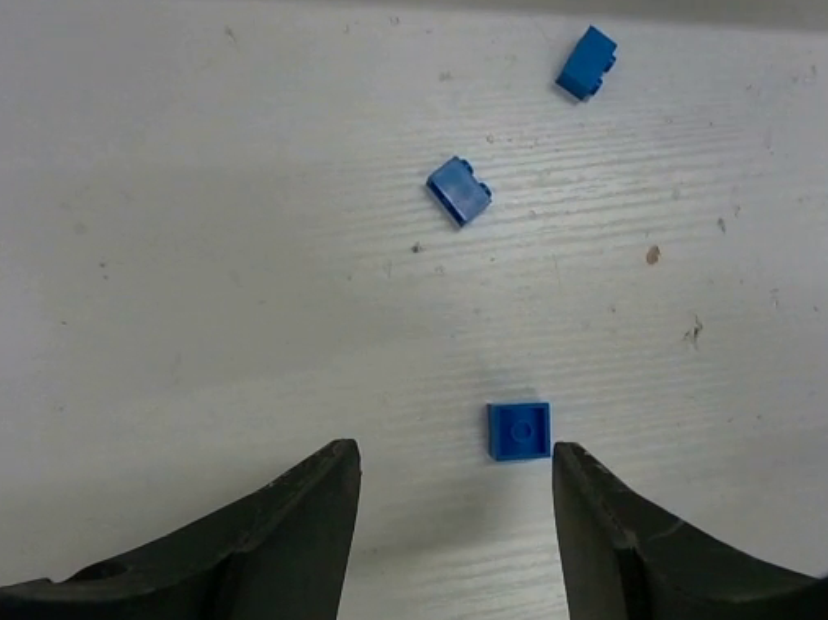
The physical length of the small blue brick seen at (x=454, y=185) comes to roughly 0.016 m.
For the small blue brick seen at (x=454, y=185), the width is 0.012 m.
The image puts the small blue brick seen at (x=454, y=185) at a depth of 0.173 m.
